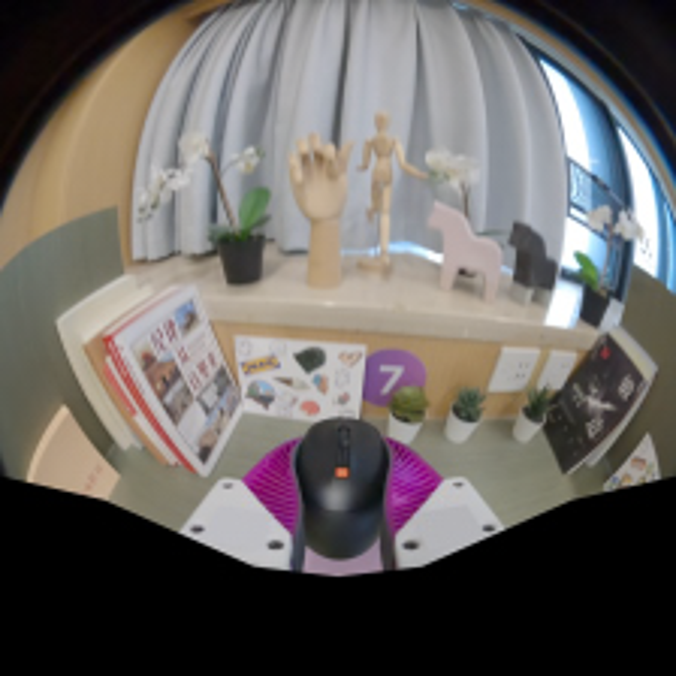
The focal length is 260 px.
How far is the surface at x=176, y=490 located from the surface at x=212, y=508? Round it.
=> Straight line: 34 centimetres.
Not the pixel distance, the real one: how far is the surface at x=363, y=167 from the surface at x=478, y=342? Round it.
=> Approximately 39 centimetres.
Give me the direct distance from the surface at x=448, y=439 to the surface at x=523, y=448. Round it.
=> About 17 centimetres apart.
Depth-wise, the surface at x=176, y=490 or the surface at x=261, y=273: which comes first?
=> That would be the surface at x=176, y=490.
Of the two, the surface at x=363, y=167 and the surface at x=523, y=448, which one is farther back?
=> The surface at x=363, y=167.
